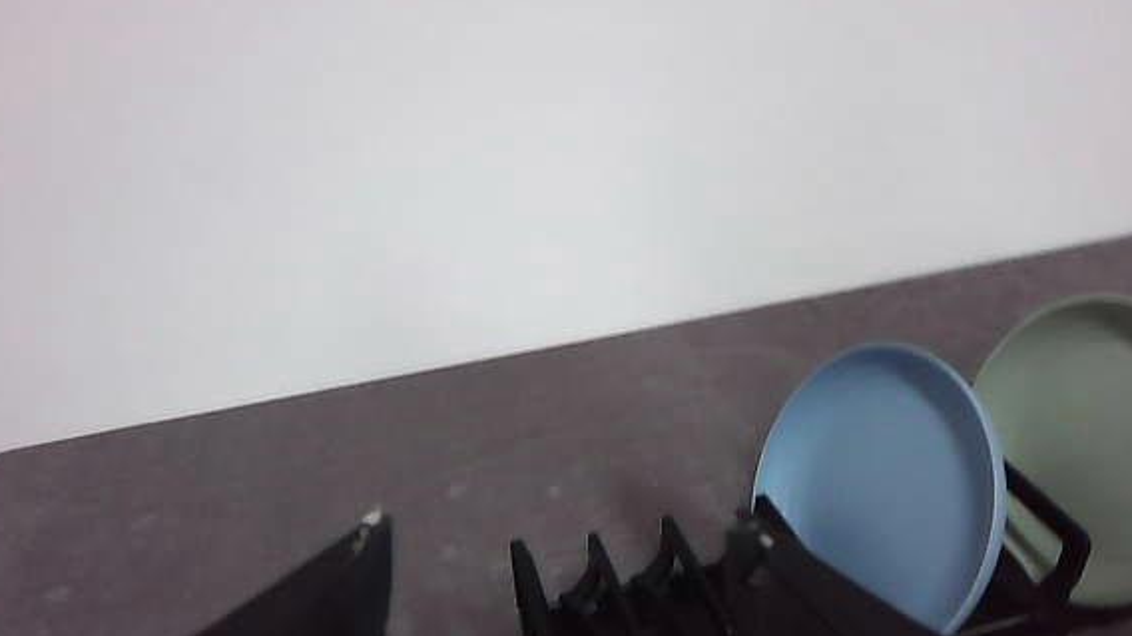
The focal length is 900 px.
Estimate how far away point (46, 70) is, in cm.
71.2
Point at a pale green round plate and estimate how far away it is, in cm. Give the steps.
Location: (1079, 387)
Endpoints: (1079, 298), (1079, 603)
Size in the image = 603 - 298 = 305 px
True size ≈ 19.8 cm
Distance = focal length · true size / size in the image = 900 · 19.8 / 305 = 58.4 cm
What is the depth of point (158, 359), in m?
0.844
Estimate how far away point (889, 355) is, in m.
0.565
